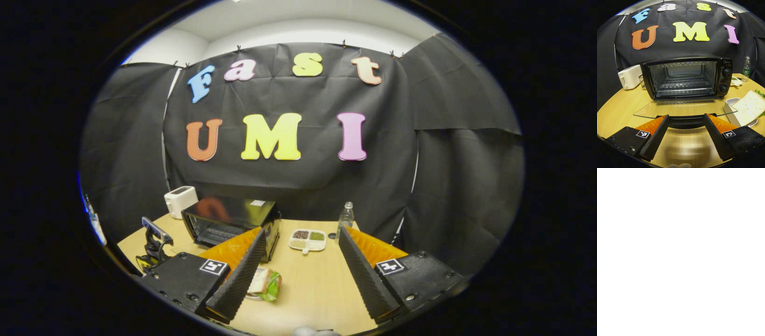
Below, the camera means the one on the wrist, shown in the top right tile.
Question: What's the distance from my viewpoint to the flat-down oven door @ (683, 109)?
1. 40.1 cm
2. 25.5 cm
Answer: 2.

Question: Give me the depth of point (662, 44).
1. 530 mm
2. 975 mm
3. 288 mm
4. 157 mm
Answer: 1.

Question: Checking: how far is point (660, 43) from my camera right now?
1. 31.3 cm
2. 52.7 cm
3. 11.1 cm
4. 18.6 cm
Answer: 2.

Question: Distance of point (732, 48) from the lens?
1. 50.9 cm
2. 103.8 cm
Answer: 1.

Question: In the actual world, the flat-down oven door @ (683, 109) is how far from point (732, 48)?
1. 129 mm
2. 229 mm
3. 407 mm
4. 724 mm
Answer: 4.

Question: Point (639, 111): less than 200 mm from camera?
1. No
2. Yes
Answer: 1.

